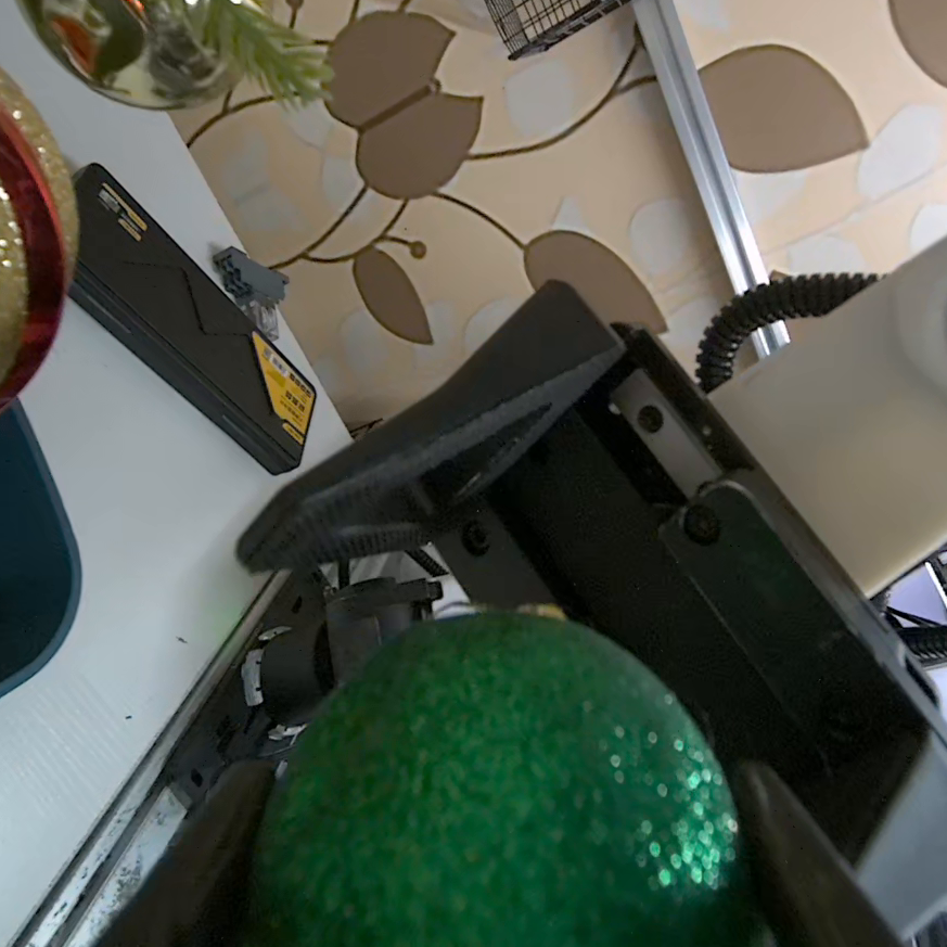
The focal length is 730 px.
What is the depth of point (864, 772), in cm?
12.9
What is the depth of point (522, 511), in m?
0.176
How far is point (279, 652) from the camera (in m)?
0.499
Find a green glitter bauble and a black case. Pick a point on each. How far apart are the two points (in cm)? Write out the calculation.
Green glitter bauble: pixel (500, 884), depth ≈ 6.6 cm
Black case: pixel (146, 292), depth ≈ 51.5 cm
Gap in the image plane ≈ 27.4 cm
Depth gap = 51.5 - 6.6 = 44.9 cm
Distance = sqrt(gap in the image plane^2 + depth gap^2) = sqrt(27.4^2 + 44.9^2) = 52.6 cm
